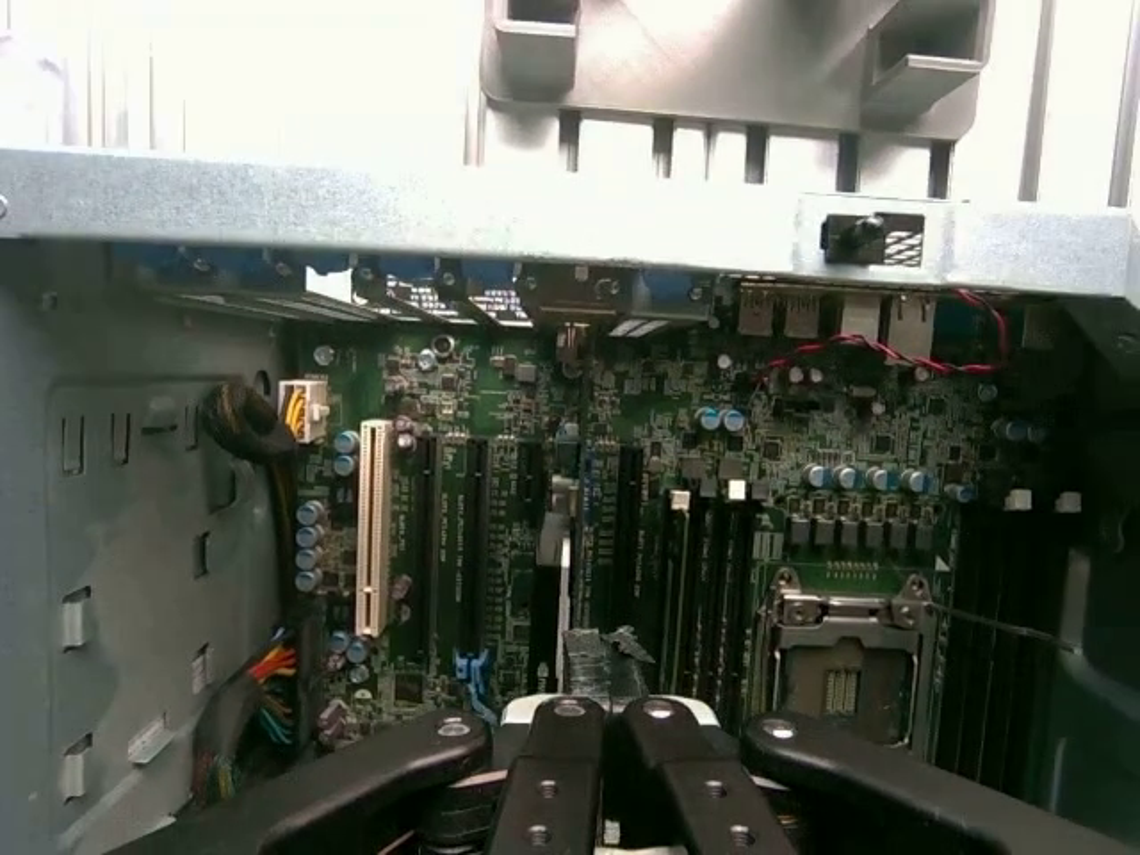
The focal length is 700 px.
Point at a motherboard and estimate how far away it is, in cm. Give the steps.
Location: (738, 503)
Opposite edges: (298, 518), (955, 532)
Apparent span = √((955 − 298)² + (532 − 518)²) = 657 px
Physical span ≈ 27.0 cm
Distance = focal length × physical span ÷ apparent span = 700 × 27.0 ÷ 657 = 28.8 cm
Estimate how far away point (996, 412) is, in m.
0.29
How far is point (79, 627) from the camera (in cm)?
16.9
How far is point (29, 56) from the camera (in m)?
0.28
